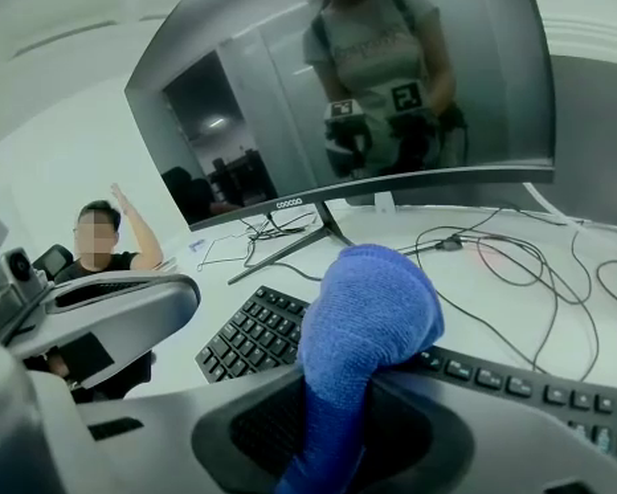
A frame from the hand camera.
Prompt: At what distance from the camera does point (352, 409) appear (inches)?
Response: 2.7

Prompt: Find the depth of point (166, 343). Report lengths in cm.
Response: 28.1

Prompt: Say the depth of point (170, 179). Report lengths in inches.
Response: 14.9

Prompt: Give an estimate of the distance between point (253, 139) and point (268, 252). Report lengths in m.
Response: 0.243

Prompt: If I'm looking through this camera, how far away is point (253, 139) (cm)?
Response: 25.1

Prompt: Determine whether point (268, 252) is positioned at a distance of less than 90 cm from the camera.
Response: yes

